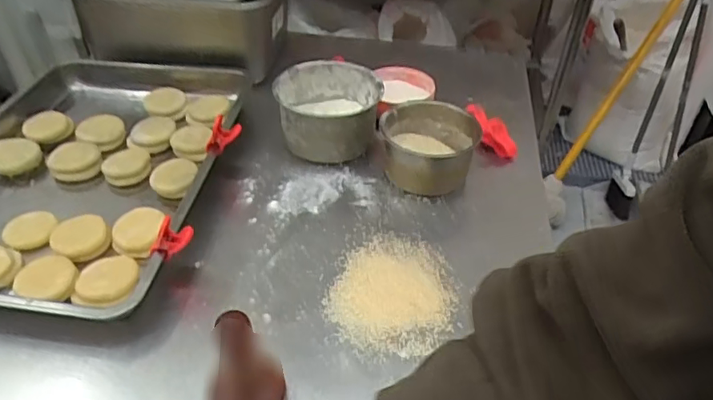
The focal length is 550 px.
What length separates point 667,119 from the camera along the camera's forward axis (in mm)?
1892

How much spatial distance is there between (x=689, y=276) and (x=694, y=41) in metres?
1.877

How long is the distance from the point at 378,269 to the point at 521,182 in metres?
0.583

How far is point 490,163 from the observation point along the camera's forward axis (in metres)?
0.827

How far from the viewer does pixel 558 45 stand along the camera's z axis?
8.760ft

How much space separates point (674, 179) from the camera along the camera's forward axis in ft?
0.813

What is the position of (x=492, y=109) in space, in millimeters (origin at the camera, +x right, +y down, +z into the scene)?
(257, -172, 1044)

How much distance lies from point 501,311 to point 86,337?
17.61 inches

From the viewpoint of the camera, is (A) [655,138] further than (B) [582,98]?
No

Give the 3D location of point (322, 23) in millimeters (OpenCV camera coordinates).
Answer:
(-120, -624, 1947)

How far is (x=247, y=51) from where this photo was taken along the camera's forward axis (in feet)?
2.950

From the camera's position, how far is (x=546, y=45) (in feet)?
8.369

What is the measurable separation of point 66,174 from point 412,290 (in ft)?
1.583

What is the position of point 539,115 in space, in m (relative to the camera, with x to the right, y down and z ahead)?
(0.751, -0.347, 2.262)

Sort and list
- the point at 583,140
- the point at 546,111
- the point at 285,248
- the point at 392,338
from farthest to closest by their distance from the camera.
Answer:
the point at 546,111 > the point at 583,140 > the point at 285,248 > the point at 392,338

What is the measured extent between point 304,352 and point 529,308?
1.059 ft

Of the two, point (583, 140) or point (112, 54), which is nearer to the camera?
point (112, 54)

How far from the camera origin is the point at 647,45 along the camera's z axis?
6.205ft

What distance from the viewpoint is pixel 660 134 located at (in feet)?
6.264

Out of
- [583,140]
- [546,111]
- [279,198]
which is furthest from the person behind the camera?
[546,111]

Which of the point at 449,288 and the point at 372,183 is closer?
the point at 449,288

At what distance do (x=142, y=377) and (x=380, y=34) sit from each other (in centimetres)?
178.7

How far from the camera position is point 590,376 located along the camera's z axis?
9.73 inches
